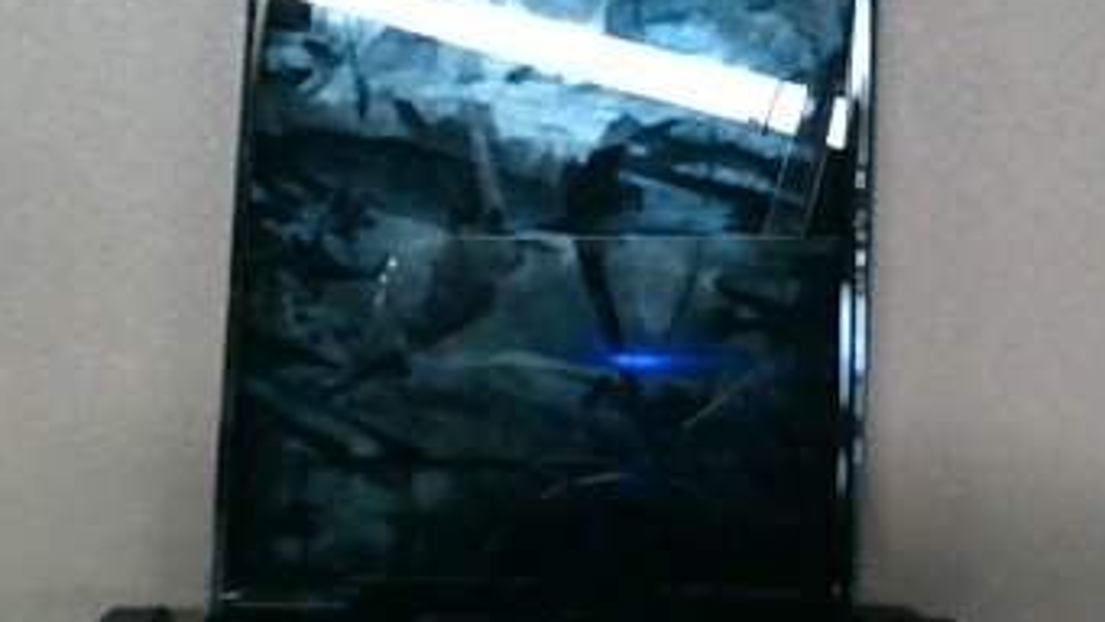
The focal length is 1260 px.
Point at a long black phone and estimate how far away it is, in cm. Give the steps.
Position in the image: (542, 286)
Edge pixels: (225, 374), (859, 391)
Apparent span = √((859 - 225)² + (391 - 374)²) = 634 px
True span ≈ 7.1 cm
Distance from the camera = focal length · true span / apparent span = 1260 · 7.1 / 634 = 14.1 cm
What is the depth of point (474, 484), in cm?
13.9
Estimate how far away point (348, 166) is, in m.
0.142
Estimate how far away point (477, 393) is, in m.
0.140
